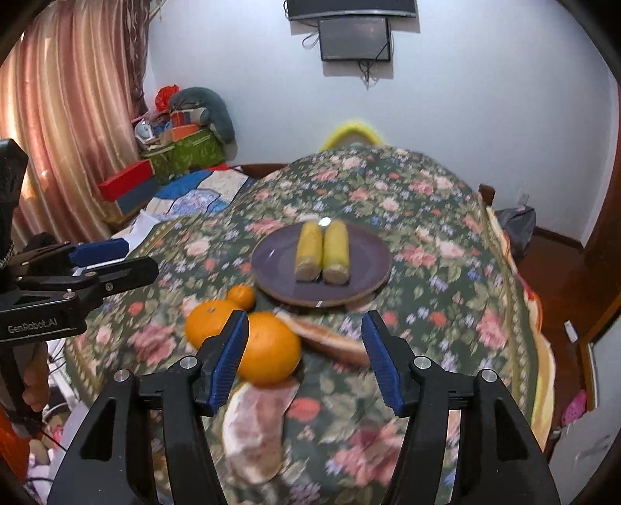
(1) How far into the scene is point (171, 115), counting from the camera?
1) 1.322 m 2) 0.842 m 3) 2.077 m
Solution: 1
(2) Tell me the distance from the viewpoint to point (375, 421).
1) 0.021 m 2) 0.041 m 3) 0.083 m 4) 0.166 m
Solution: 4
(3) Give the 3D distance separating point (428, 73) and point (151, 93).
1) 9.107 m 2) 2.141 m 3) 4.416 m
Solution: 2
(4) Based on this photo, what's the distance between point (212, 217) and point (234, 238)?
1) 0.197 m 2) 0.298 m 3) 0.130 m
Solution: 3
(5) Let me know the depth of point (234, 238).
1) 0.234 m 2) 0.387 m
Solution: 2
